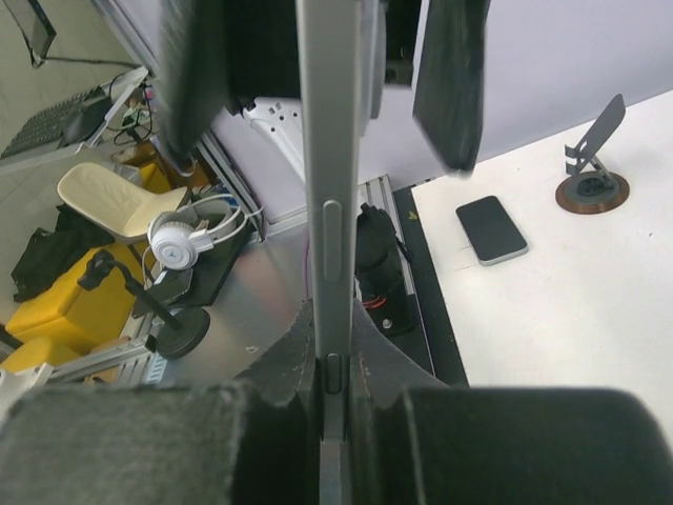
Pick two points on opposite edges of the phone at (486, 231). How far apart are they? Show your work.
True size ≈ 7.0 cm
Opposite edges: (469, 240), (511, 220)
Size in pixels = √((511 − 469)² + (240 − 220)²) = 47 px
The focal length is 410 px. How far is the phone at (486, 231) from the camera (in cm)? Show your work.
Depth = focal length × true size ÷ size in pixels = 410 × 7.0 ÷ 47 = 61.1 cm
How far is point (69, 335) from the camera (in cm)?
208.1
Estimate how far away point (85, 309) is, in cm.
212.7
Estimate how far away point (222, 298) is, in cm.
80.6
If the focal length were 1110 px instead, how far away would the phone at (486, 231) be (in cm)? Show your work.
Depth = focal length × true size ÷ size in pixels = 1110 × 7.0 ÷ 47 = 165.3 cm
